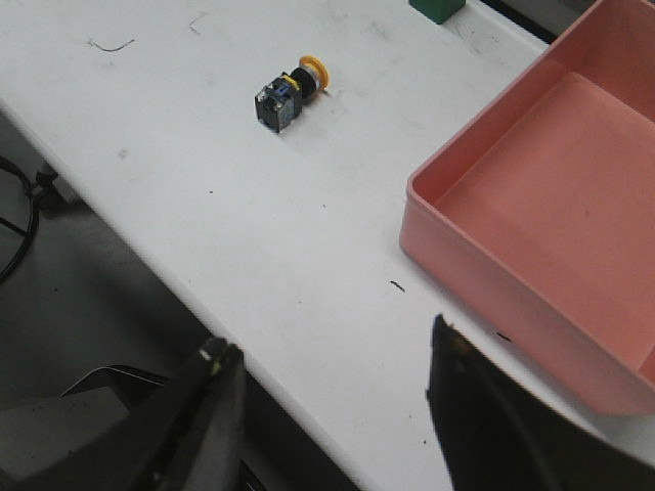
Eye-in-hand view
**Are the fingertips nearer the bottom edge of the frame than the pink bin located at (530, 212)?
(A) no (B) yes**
(B)

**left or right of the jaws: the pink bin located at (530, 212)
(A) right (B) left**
(A)

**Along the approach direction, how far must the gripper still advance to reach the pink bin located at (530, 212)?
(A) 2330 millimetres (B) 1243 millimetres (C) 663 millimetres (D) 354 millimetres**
(D)

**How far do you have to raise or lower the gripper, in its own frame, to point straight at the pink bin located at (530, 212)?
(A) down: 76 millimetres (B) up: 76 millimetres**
(A)

